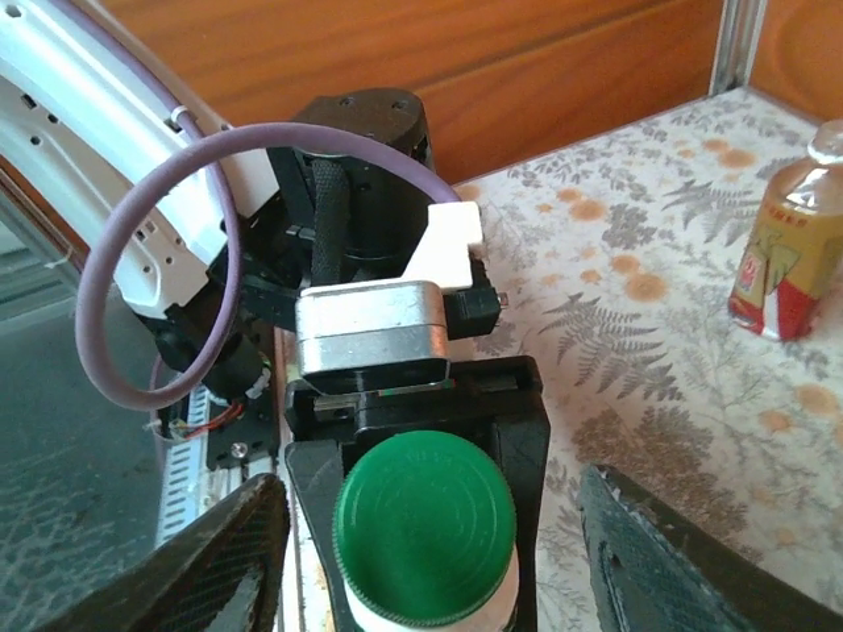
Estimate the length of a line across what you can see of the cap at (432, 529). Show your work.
Physical size ~ 3.8 cm
Edge pixels: (333, 529), (516, 529)
Size in pixels = 516 - 333 = 183 px
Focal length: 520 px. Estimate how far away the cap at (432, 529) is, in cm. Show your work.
Depth = focal length * physical size / size in pixels = 520 * 3.8 / 183 = 10.8 cm
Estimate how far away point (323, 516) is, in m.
0.172
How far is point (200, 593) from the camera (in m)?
0.061
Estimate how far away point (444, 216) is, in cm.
16.1
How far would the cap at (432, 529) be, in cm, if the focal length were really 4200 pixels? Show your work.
Depth = focal length * physical size / size in pixels = 4200 * 3.8 / 183 = 87.2 cm
